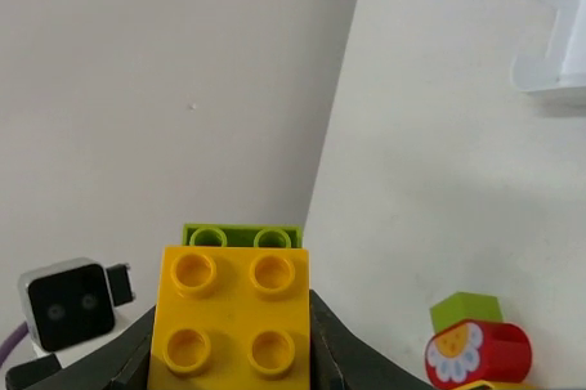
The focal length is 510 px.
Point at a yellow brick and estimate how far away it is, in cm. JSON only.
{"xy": [229, 337], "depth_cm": 10.5}
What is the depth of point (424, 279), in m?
0.413
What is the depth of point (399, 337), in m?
0.435
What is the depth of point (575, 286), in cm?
28.3
